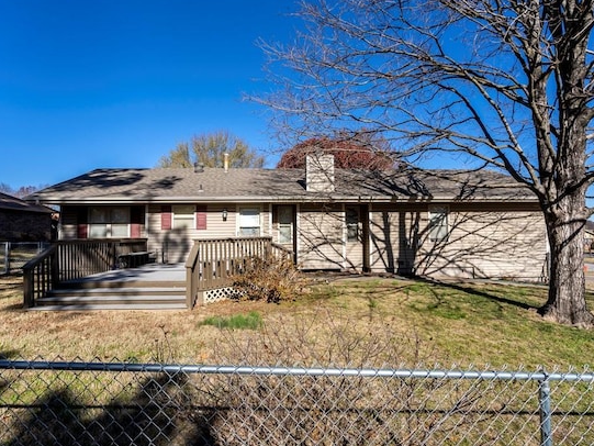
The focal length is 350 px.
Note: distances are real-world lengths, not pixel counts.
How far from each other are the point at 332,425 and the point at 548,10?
782 centimetres

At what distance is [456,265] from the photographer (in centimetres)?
1348

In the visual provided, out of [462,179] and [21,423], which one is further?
[462,179]

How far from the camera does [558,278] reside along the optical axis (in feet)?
23.9

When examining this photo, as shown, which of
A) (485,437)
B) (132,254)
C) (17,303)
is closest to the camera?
(485,437)

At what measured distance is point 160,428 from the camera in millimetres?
3119

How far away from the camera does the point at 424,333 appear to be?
6057 mm

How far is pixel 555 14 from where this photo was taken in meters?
6.57

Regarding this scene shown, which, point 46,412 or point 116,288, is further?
point 116,288

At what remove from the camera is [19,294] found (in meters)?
9.08

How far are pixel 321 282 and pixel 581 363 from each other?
6998mm

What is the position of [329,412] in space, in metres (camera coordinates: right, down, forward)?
(0.23, 1.33, 2.48)

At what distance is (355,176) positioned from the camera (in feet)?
48.8

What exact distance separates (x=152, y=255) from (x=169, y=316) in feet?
22.1

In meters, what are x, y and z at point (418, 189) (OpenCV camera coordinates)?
(4.64, -1.27, 13.43)

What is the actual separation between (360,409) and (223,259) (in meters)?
7.13

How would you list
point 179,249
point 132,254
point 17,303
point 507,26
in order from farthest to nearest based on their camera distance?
point 179,249
point 132,254
point 17,303
point 507,26

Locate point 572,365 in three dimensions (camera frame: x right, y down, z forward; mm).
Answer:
(3760, 1940, 4834)

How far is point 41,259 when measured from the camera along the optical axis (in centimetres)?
795

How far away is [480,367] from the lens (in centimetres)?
460

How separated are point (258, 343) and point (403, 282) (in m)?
9.29

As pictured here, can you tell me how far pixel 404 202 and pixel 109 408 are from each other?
11915 mm

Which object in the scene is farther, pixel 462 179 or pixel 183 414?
pixel 462 179
